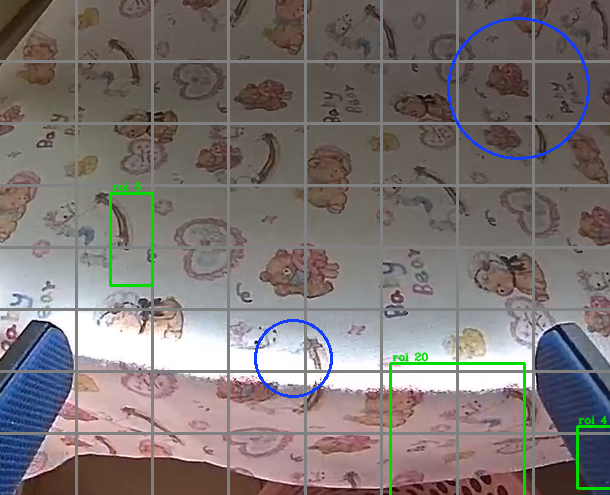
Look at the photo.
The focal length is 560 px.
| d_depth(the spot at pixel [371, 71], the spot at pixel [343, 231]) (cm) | 8.0 |
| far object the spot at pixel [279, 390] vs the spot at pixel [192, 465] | spot at pixel [192, 465] |
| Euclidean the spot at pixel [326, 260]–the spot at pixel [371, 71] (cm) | 15.5 |
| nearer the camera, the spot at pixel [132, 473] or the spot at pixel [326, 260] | spot at pixel [326, 260] |
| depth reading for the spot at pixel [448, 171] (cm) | 29.9 |
